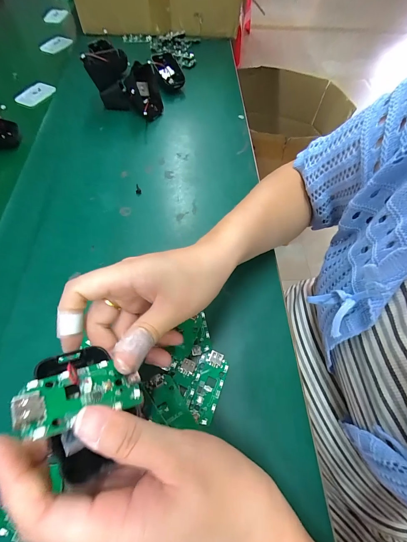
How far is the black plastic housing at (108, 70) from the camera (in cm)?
41.6
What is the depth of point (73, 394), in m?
0.139
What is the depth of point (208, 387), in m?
0.238
